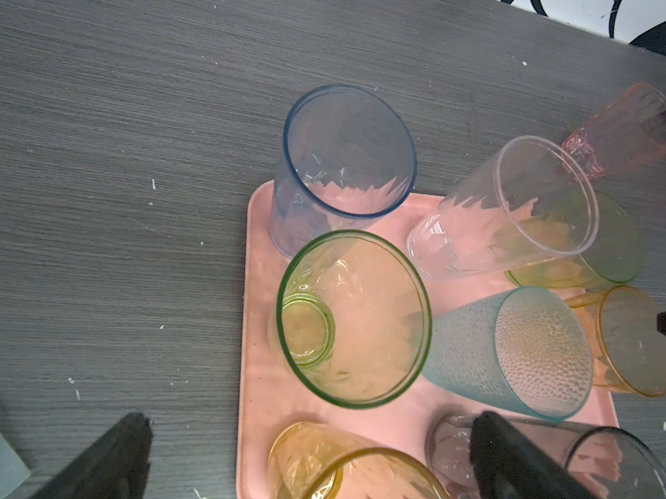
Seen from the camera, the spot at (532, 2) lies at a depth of 577 millimetres.
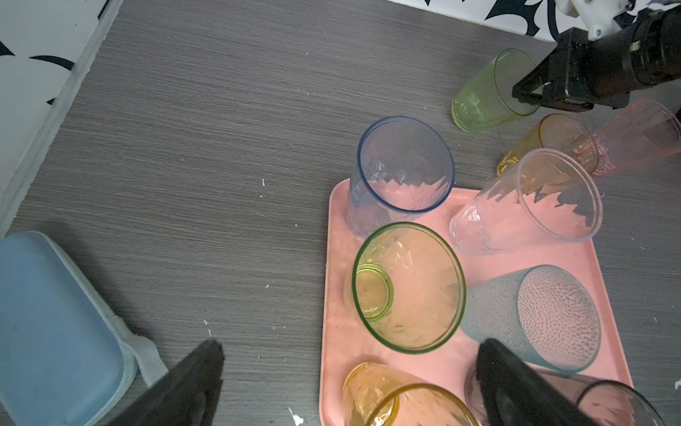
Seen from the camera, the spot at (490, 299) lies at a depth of 252 millimetres.
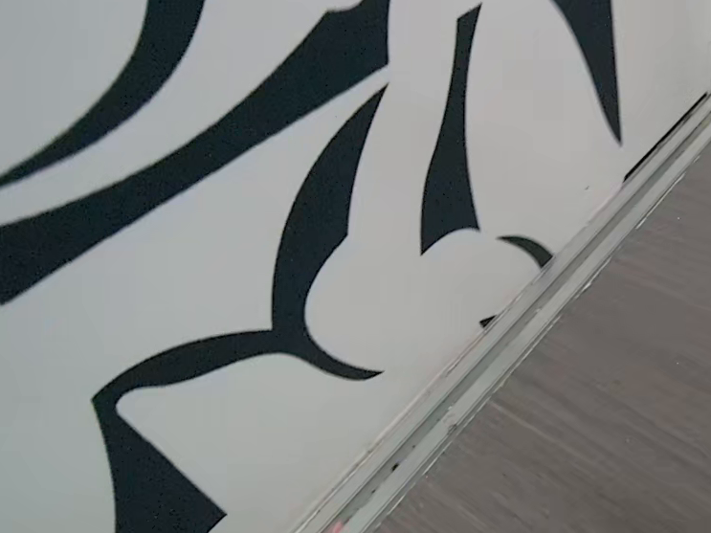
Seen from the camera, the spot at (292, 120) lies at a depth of 292 millimetres.
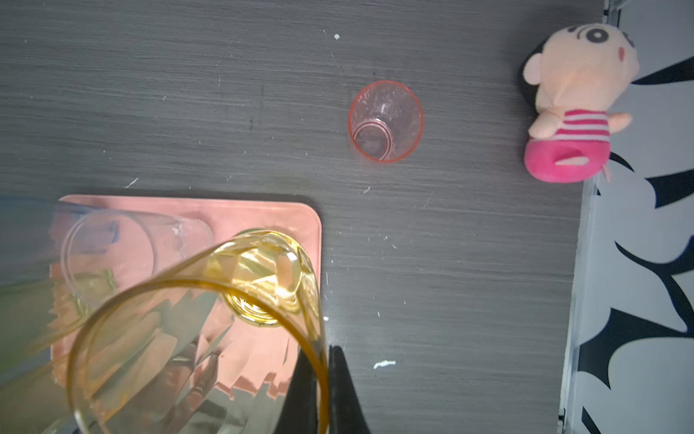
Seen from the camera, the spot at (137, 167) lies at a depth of 351 millimetres.
